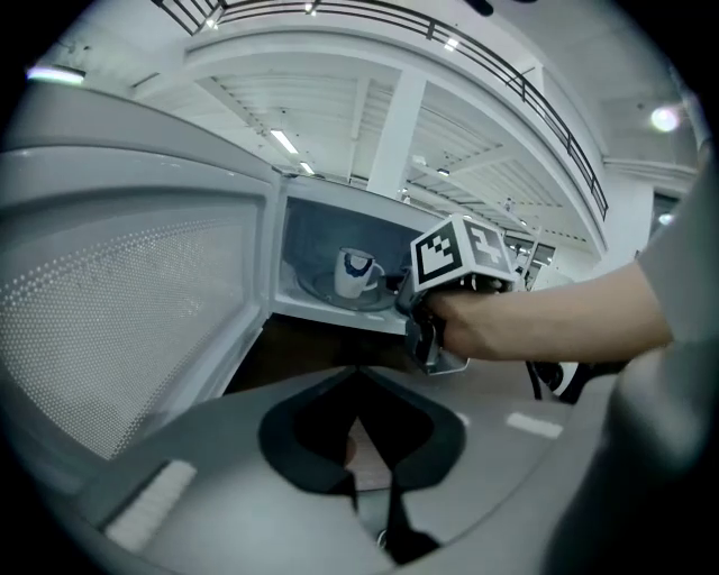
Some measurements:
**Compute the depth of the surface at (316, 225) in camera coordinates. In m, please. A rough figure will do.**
That's 0.46 metres.

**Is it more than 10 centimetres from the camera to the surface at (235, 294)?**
yes

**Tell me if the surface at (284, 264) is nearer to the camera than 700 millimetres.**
yes

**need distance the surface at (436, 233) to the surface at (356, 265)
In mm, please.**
Roughly 159 millimetres.

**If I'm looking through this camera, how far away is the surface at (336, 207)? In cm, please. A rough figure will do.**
About 23 centimetres.

